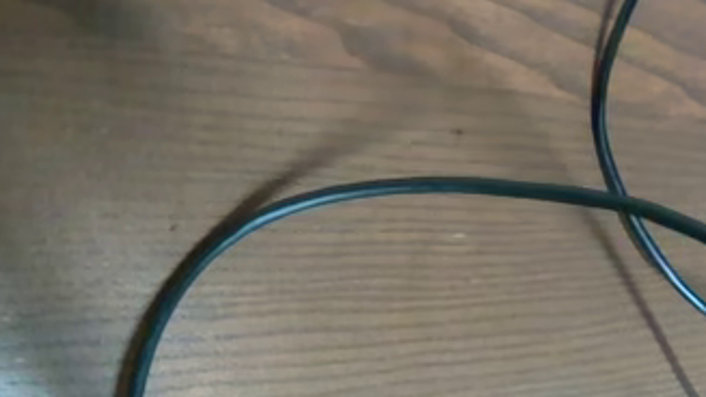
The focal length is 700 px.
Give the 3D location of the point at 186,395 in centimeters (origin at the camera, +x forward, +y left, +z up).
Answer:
(19.1, 4.7, -5.5)

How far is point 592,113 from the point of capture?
28.4cm

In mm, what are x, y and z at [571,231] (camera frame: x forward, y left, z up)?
(277, -84, -13)

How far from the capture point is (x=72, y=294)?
0.175 m

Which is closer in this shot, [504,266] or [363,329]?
[363,329]

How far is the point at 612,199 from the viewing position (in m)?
0.288

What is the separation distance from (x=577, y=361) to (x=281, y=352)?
0.438ft

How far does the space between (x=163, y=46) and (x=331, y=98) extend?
54 millimetres

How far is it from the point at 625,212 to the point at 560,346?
0.208 feet

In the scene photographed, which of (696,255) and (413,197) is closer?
(413,197)

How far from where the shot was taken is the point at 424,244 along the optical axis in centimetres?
23.7

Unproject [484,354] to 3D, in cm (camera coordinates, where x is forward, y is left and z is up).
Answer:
(25.2, -4.7, -5.6)

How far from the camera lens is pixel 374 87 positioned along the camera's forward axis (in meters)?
0.226

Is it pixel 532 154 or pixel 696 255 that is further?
pixel 696 255

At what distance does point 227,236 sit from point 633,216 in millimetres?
182

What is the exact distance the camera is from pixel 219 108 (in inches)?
7.77

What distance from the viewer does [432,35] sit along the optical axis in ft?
0.787

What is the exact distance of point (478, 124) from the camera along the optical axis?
0.251 m

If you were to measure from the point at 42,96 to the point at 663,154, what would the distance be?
0.826 ft

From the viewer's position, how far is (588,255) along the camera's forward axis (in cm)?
28.3

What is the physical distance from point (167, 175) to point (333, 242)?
0.056 meters

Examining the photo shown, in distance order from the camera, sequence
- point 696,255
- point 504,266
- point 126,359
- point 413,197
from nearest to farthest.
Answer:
point 126,359, point 413,197, point 504,266, point 696,255

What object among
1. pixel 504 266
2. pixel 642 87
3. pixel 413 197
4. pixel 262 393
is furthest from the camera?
pixel 642 87
